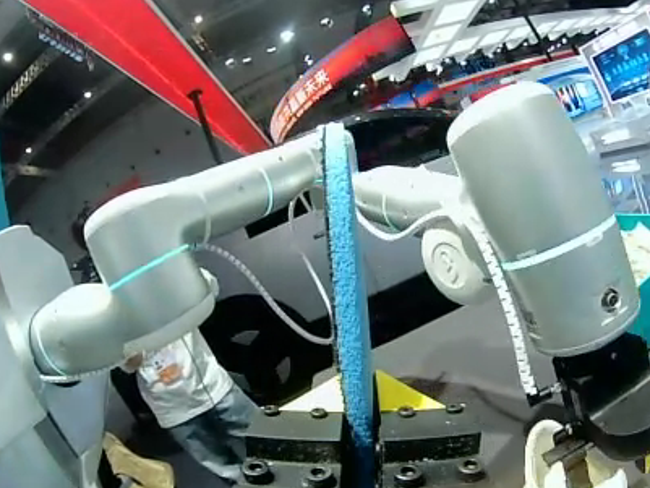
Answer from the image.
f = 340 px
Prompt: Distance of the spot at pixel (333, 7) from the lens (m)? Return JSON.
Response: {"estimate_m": 5.03}

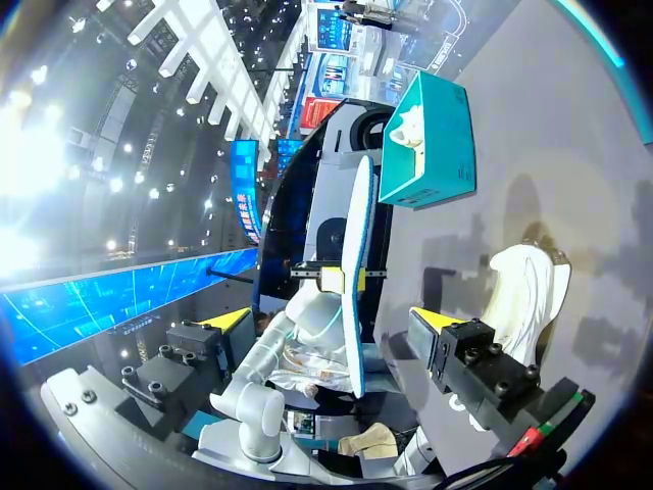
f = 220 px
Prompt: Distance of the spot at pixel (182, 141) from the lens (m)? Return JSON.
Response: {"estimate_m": 4.06}

